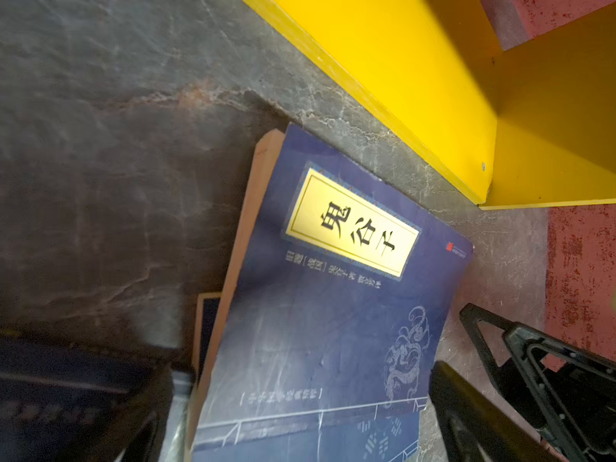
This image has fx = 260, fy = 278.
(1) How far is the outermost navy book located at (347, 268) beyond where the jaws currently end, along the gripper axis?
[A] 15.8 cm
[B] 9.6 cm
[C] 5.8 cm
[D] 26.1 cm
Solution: C
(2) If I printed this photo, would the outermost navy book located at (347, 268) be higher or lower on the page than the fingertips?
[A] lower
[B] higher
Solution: B
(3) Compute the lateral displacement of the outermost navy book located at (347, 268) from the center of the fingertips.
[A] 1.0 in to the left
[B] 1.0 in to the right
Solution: B
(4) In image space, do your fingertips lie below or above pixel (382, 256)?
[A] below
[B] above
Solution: A
